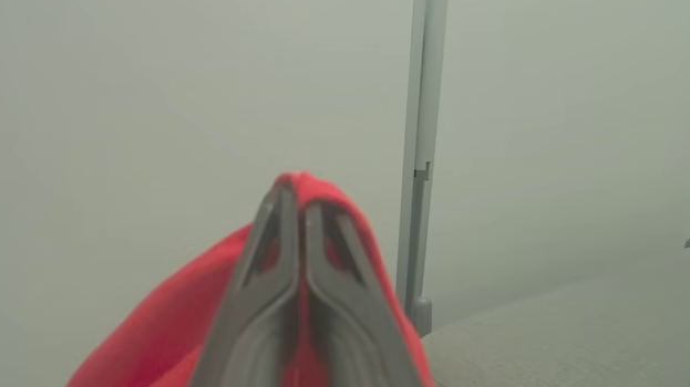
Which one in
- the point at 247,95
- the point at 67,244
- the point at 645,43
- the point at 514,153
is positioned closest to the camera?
the point at 67,244

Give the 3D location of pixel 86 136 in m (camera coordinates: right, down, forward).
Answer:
(-0.313, -0.069, 0.634)

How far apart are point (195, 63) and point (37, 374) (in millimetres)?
446

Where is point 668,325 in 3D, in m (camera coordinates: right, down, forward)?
(0.396, 0.162, 0.686)

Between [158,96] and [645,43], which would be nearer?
[158,96]

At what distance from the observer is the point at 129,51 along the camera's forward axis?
25.08 inches

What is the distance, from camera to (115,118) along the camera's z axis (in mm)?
648

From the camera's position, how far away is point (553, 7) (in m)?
1.059

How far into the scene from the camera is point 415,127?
0.948m

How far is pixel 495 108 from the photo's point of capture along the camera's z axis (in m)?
1.047

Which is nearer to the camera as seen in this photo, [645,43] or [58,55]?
[58,55]

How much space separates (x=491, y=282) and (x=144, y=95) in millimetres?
815

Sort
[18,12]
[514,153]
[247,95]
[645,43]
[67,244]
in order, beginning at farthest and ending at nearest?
1. [645,43]
2. [514,153]
3. [247,95]
4. [67,244]
5. [18,12]

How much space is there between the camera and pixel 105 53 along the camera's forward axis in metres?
0.622

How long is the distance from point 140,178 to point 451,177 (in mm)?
573

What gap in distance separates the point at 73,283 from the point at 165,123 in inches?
9.22

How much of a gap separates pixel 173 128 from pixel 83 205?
14.7cm

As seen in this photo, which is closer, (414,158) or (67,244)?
(67,244)

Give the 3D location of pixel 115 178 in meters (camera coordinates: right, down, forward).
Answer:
(-0.290, -0.018, 0.667)

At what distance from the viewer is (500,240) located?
1.151 m

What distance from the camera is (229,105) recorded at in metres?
0.733

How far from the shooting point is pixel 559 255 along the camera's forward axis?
1.285 m

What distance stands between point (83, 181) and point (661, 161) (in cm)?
142.6
